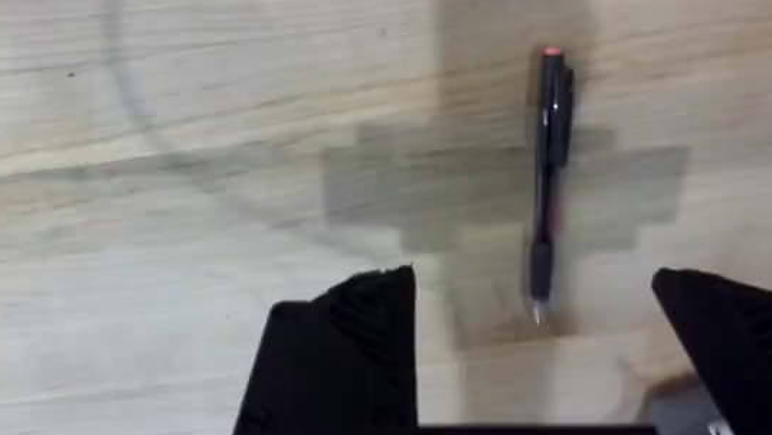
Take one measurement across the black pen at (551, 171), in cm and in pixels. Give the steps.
Physical span ≈ 14.7 cm
Edge pixels: (542, 319), (559, 49)
Span in the image = √((559 - 542)² + (319 - 49)²) = 271 px
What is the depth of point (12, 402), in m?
0.319
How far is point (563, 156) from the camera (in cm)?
25.8
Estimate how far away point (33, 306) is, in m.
0.291
